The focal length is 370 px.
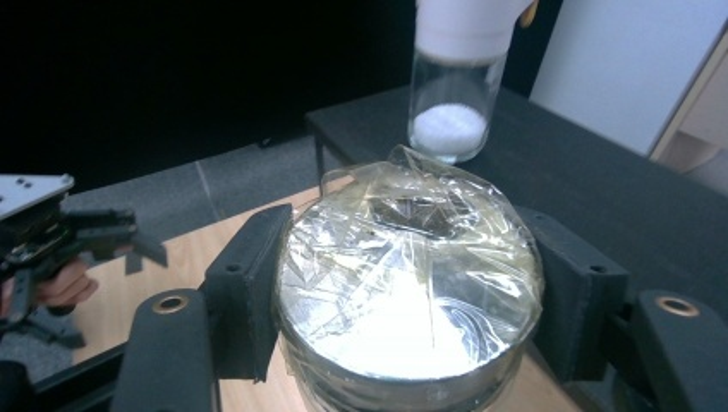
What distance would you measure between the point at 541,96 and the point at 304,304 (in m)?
1.82

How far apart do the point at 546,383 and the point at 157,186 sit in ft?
5.10

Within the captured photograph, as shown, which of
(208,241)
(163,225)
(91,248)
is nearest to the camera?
(91,248)

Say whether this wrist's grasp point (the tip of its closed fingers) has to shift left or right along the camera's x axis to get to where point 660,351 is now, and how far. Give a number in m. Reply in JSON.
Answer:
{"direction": "right", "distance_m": 0.035}

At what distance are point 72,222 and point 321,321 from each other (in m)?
0.42

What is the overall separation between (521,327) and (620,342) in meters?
0.02

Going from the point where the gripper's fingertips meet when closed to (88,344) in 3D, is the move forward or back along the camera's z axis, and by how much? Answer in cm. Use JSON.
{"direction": "forward", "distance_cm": 35.2}

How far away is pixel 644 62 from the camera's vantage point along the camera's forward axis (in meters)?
1.24

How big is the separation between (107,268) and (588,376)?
647mm

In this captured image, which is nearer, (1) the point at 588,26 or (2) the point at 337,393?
(2) the point at 337,393

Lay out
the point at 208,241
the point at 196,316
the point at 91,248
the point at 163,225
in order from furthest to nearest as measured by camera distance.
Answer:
the point at 163,225 > the point at 208,241 > the point at 91,248 > the point at 196,316

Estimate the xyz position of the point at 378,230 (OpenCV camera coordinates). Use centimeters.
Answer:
(0.3, 0.6, 8.6)

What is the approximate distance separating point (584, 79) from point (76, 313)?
1678mm

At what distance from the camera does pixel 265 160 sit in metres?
1.64

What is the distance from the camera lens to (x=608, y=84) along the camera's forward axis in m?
1.37

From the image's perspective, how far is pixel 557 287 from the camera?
0.256 ft

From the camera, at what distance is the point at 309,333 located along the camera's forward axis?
70mm

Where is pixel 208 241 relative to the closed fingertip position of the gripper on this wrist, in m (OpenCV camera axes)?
(-0.256, 0.050, 0.484)

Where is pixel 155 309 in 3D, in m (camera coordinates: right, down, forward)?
(-0.036, 0.018, 0.064)

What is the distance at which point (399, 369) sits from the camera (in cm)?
6.6

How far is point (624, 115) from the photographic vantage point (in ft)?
4.48

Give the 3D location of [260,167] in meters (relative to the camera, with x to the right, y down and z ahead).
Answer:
(-0.444, -0.166, 1.605)

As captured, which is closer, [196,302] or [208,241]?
[196,302]

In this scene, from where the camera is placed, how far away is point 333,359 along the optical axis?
67 mm

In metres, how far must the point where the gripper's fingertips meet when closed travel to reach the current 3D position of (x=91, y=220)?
0.40

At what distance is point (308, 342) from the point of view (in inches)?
2.73

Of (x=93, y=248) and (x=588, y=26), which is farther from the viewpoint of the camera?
(x=588, y=26)
